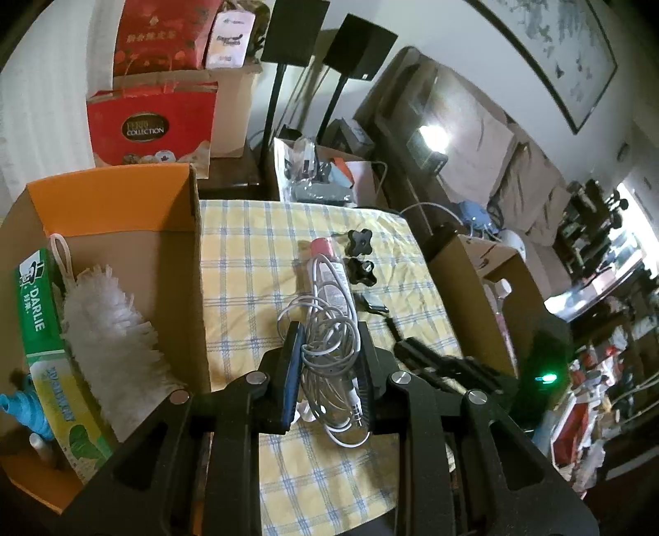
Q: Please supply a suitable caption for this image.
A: A black gripper above a coiled white cord in a cluttered living space.
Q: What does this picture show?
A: The picture shows a black gripper positioned over a bundled white cord on a checked cloth, surrounded by cardboard boxes and household items in a cluttered room.
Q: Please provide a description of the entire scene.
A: A black gripper reaches over a surface covered with a yellow and blue checked cloth, on which lie a bundled white cord, black knobs and other small items. To the left is an open cardboard box holding a white fluffy duster, a green and yellow package and a blue bottle, and another open box stands to the right. The cluttered room behind contains red packages, two black speakers on stands, a sofa and a framed picture on the wall.
Q: Where along the depth axis is the point at [255, 264], counting from the camera?
A: approximately 28.4 cm
